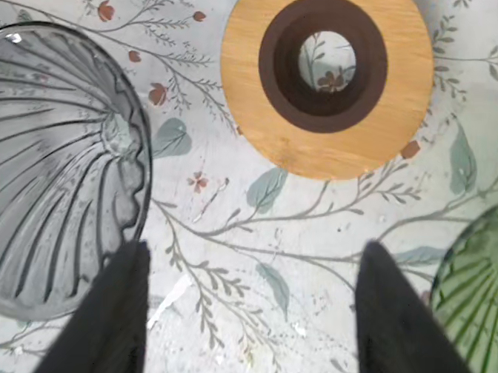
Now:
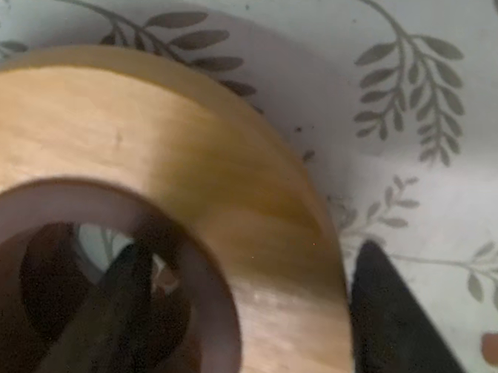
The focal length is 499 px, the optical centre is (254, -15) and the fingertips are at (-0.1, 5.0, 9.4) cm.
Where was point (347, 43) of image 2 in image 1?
out of view
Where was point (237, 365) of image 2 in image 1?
[386, 63]
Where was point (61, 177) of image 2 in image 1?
out of view
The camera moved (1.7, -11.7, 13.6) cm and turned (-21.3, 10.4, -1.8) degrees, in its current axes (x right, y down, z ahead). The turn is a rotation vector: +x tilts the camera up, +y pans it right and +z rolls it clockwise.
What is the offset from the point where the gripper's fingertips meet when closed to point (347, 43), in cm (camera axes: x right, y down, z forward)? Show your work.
Match in image 1: out of view, so can't triangulate
Estimated depth ~ 10.6 cm
Right of the camera = (x - centre x) * depth / focal length = (347 - 254) * 10.6 / 499 = 2.0 cm
Down from the camera = (y - centre y) * depth / focal length = (43 - (-15)) * 10.6 / 499 = 1.2 cm
Offset = (right, down, depth) - fingertips = (2.0, 1.2, 10.6) - (-0.1, 5.0, 9.4) = (2.1, -3.8, 1.2) cm
Would the fingertips close on that exact spot? no
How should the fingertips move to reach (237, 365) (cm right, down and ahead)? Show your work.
Match in image 1: (386, 63)
Lens distortion: small
Corrected for the turn = (386, 63) rotated by (21.3, -10.4, 1.8) degrees = (293, -122)
Shift in y = -122 - 365 = -487 px
Pixels from centre = -122 - (-15) = -107 px
Depth = (focal length * move down - pixels from centre * move ahead) / shift = (499 * (-11.7) - (-107) * 13.6) / (-487) = (-5838.3 - (-1455.2)) / (-487) = -4383.1 / (-487) = 9.0 cm
Right of the camera ~ -0.3 cm
Down from the camera ~ 6.4 cm
Offset = (right, down, depth) - fingertips = (-0.3, 6.4, 9.0) - (-0.1, 5.0, 9.4) = (-0.2, 1.4, -0.4) cm
Would the fingertips close on that exact spot? maybe
